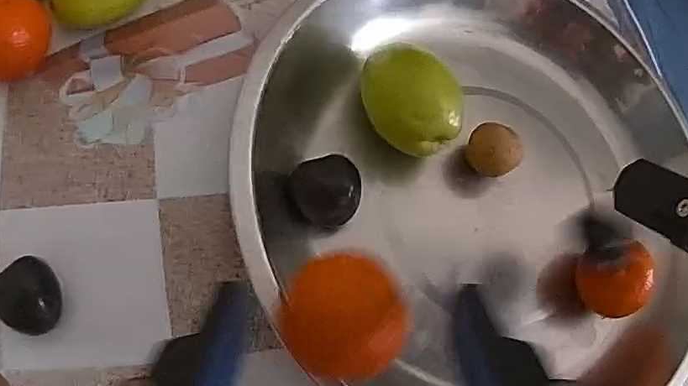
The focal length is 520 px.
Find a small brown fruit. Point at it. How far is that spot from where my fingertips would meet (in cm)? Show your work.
Where the fingertips would meet: at (342, 291), depth ≈ 13.1 cm
Small brown fruit: at (495, 148), depth ≈ 20.7 cm
Ahead = object depth - fingertip depth = 20.7 - 13.1 = 7.6 cm
Right of the fingertips ≈ 6.3 cm
Down from the fingertips ≈ -3.9 cm
Straight-line distance = sqrt(ahead^2 + right^2 + down^2) = sqrt(7.6^2 + 6.3^2 + (-3.9)^2) = 10.6 cm
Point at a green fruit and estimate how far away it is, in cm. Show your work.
Position in the image: (411, 91)
Edge pixels: (378, 51), (444, 144)
Apparent size = sqrt((444 - 378)^2 + (144 - 51)^2) = 114 px
Physical size ≈ 4.6 cm
Depth = focal length * physical size / apparent size = 520 * 4.6 / 114 = 21.0 cm
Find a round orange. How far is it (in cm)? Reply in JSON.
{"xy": [5, 42], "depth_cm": 16.5}
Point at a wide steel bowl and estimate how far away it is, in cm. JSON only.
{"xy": [537, 61], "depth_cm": 25.7}
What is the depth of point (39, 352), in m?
0.150
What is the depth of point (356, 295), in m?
0.123
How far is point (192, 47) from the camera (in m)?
0.215
